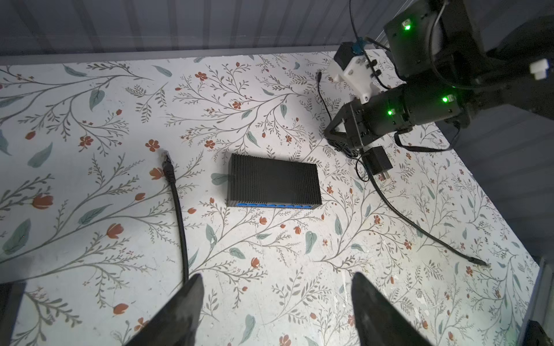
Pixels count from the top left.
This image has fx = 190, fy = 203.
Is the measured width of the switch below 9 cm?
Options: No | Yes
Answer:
Yes
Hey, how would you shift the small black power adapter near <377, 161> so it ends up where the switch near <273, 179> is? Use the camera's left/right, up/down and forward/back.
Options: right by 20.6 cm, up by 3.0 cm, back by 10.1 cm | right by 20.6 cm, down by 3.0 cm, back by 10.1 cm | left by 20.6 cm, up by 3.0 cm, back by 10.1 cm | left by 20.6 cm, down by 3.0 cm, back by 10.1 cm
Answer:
left by 20.6 cm, down by 3.0 cm, back by 10.1 cm
